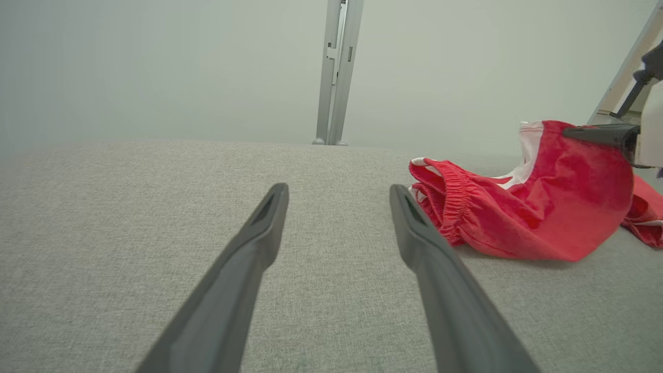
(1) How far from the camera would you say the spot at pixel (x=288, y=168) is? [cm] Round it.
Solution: Approximately 35 centimeters
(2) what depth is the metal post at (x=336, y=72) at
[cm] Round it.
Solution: Approximately 68 centimeters
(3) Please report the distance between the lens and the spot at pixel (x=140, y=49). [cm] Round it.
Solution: Approximately 58 centimeters
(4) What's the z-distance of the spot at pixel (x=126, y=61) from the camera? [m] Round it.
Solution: Approximately 0.58 meters
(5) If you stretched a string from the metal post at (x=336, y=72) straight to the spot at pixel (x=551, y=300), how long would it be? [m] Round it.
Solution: Approximately 0.64 meters
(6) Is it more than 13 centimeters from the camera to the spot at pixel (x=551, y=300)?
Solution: Yes
